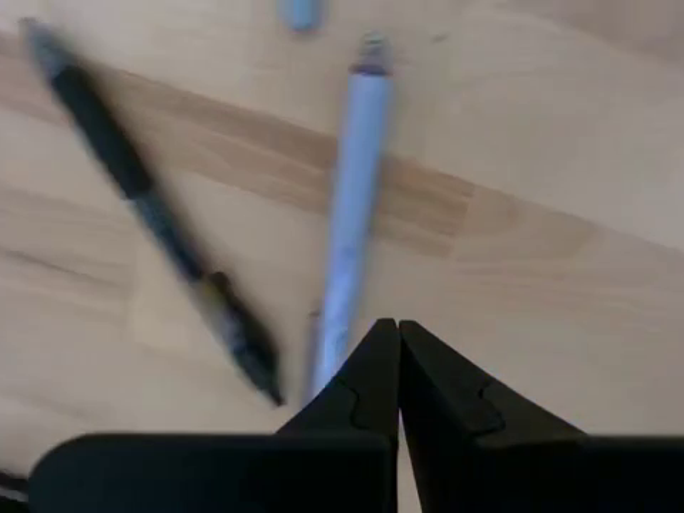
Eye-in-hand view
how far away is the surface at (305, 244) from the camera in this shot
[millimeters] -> 155 mm
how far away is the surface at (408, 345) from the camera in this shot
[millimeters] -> 87 mm
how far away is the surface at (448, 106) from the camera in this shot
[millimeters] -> 134 mm
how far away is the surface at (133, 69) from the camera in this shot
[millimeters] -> 138 mm
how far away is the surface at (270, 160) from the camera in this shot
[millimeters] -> 145 mm
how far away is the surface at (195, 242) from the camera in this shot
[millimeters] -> 158 mm
